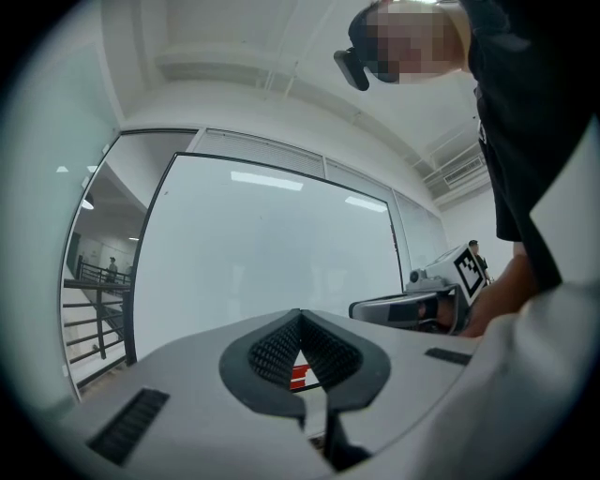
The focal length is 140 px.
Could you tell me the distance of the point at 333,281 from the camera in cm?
55.3

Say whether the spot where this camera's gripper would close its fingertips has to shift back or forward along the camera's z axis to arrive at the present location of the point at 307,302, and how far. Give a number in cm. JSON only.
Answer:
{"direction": "forward", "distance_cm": 38.2}

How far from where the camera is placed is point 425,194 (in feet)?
7.85

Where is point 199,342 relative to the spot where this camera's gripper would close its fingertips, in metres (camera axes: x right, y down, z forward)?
(-0.066, 0.006, -0.049)

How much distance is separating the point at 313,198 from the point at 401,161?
2990 mm

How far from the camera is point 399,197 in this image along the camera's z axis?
1.75 metres

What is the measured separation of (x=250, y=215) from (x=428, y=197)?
3.80 meters

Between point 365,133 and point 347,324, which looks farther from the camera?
point 365,133

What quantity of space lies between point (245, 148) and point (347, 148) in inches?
49.12

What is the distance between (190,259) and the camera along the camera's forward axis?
1.265ft

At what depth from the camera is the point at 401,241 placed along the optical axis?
1.44 meters

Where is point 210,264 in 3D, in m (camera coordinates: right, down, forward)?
(-0.287, 0.081, 0.407)

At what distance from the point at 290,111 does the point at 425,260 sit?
268.3cm

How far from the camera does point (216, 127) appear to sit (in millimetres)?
907

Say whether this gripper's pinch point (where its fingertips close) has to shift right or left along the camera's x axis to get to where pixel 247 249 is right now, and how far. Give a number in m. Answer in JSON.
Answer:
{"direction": "left", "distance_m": 0.188}

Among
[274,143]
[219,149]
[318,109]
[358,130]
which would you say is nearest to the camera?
[219,149]

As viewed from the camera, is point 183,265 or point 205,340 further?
point 183,265

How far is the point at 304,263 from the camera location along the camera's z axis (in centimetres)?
52.8

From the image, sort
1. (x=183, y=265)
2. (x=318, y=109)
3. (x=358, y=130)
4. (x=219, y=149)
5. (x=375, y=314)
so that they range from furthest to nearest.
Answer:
(x=358, y=130)
(x=318, y=109)
(x=219, y=149)
(x=183, y=265)
(x=375, y=314)

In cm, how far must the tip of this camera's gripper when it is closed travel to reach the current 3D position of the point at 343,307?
51.4

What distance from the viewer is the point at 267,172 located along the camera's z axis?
580 mm

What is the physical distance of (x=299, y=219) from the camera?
0.57 metres

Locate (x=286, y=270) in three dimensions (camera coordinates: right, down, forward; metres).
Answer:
(-0.048, 0.110, 0.496)

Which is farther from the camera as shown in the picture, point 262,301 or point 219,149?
point 219,149

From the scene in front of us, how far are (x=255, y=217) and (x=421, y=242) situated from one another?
7.483 ft

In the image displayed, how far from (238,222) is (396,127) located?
9.025 ft

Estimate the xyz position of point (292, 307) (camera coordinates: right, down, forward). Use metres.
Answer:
(-0.025, 0.240, 0.468)
